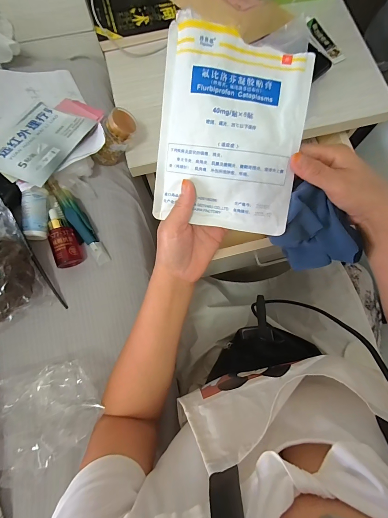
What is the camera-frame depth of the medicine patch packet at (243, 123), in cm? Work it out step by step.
Opposite edges: (229, 27), (200, 225)
Real size across the line of sight ≈ 20.5 cm
Size in the image = √((229 − 200)² + (225 − 27)²) = 200 px
Focal length ≈ 250 px
Distance from the camera = focal length × real size / size in the image = 250 × 20.5 / 200 = 25.6 cm
